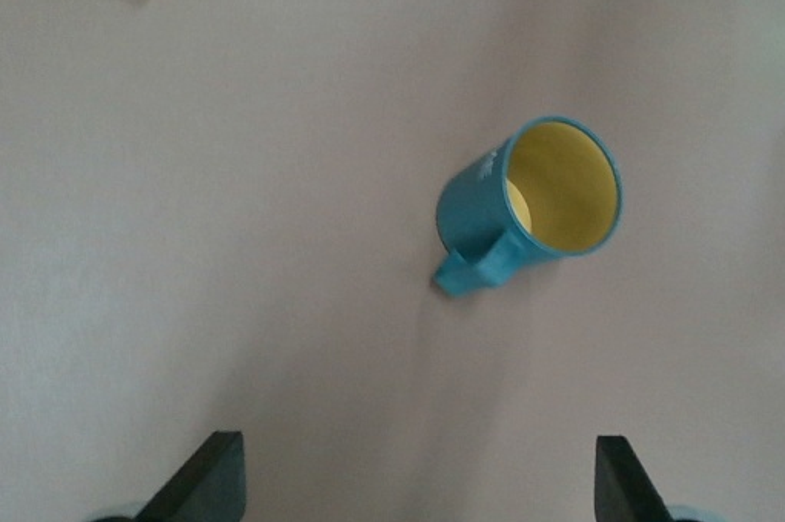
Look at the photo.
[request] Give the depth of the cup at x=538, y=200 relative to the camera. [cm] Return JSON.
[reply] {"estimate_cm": 40.0}
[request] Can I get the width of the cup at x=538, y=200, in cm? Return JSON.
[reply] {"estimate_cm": 6.9}
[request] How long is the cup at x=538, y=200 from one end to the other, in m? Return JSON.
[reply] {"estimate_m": 0.120}
